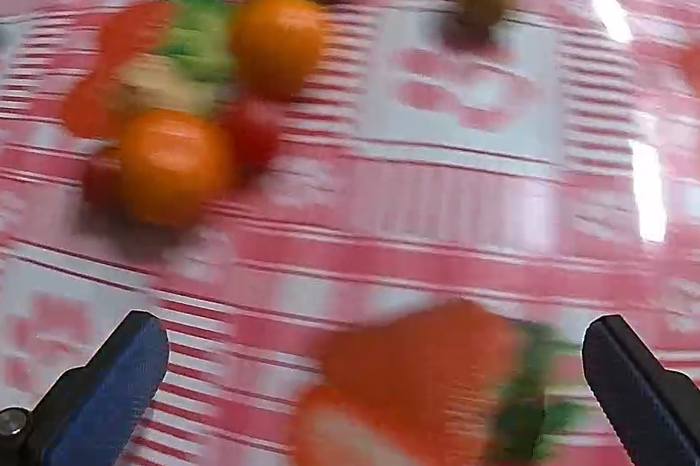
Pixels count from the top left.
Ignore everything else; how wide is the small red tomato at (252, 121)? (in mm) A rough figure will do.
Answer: 17 millimetres
